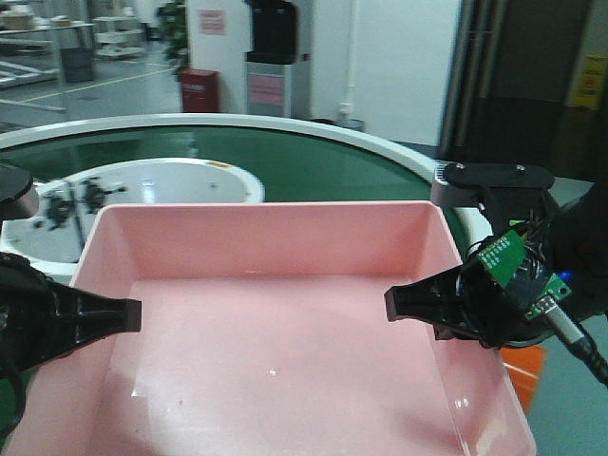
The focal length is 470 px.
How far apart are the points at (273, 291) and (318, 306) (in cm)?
5.1
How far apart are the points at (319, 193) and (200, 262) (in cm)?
84.9
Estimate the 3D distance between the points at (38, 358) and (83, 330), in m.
0.030
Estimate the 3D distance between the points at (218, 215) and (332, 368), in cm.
17.8
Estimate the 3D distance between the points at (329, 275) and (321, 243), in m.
0.044
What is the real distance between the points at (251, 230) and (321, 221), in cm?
7.0
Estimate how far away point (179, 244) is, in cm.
46.8
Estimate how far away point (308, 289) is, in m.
0.497
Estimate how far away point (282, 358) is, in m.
0.433
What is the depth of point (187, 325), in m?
0.458
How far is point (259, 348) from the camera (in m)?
0.441
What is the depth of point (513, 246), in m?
0.260
